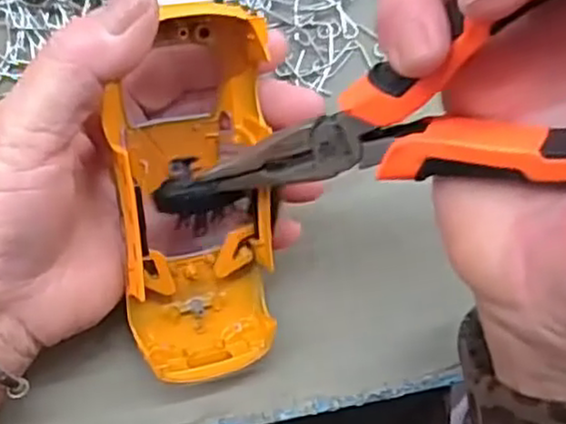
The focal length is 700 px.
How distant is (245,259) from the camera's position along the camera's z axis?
267 millimetres

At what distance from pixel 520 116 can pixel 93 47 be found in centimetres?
11.4

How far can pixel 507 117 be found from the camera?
0.644 feet

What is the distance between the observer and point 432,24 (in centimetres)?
17.3

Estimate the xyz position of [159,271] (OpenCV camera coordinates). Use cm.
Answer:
(-4.5, 2.2, 25.2)

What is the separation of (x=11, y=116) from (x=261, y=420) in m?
0.156

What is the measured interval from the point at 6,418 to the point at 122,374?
48mm

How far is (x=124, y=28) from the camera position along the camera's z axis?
0.641 feet

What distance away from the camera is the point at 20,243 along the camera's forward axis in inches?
7.91

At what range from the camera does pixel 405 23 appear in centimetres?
17.5

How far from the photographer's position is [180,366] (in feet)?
0.854

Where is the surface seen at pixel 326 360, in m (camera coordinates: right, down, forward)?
(0.017, 0.063, 0.293)

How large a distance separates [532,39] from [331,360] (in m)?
0.153

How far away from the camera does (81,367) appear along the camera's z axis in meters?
0.268

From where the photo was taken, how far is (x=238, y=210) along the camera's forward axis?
0.270m

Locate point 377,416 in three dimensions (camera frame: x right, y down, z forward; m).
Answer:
(0.053, 0.118, 0.400)
